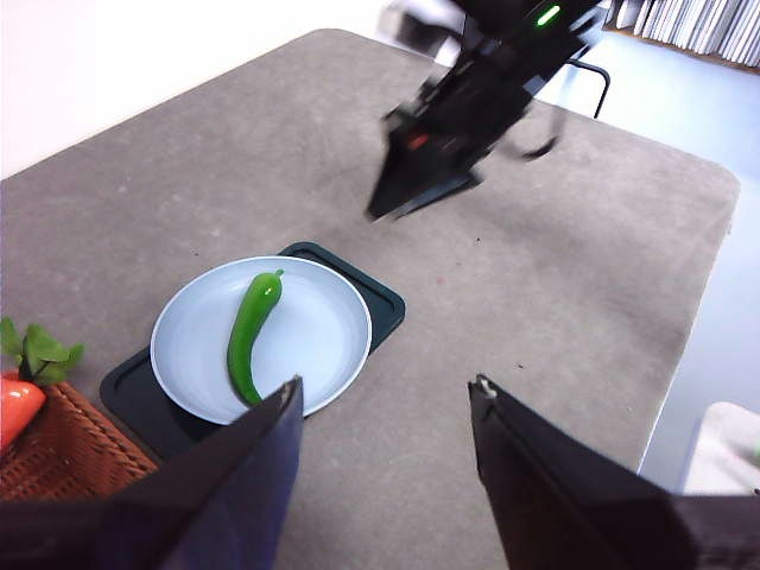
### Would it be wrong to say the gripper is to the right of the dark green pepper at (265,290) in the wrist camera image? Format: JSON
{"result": "no"}

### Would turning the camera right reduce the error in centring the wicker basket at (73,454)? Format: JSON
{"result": "no"}

